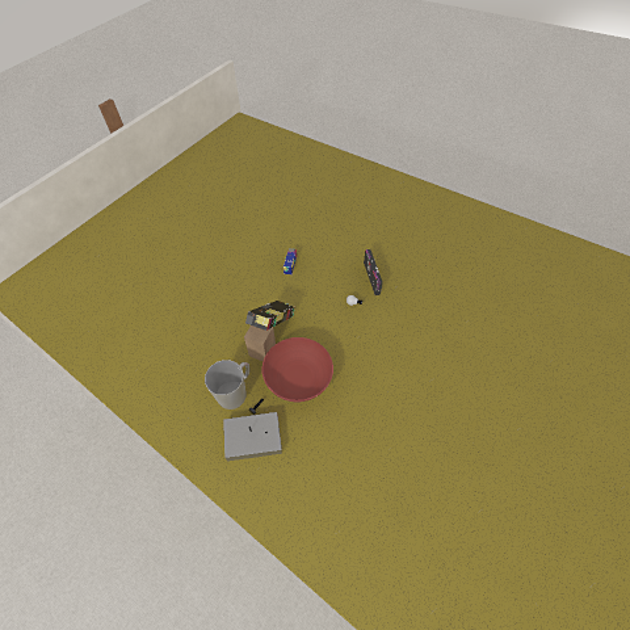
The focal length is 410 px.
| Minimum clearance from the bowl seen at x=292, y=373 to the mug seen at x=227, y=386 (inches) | 1 |
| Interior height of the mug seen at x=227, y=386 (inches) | 4 |
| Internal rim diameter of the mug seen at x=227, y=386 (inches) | 3 |
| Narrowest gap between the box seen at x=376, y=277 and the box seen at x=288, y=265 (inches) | 8 |
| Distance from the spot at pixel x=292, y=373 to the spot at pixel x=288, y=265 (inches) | 13 |
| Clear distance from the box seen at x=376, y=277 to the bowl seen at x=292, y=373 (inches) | 10 |
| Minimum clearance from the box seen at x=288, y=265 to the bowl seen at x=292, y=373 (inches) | 10 |
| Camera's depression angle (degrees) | 55 |
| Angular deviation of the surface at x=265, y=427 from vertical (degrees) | 90 |
